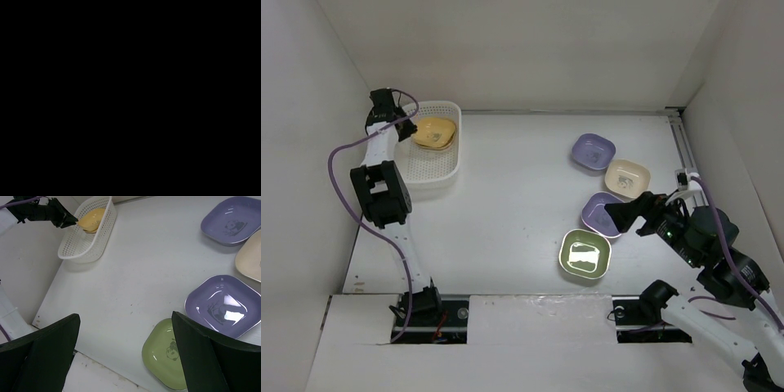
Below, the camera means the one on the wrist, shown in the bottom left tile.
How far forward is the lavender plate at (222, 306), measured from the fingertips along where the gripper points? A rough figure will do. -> Something like 14cm.
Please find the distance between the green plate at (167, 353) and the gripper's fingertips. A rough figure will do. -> I estimate 30cm.
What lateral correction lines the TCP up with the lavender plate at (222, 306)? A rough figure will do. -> Around 23cm right.
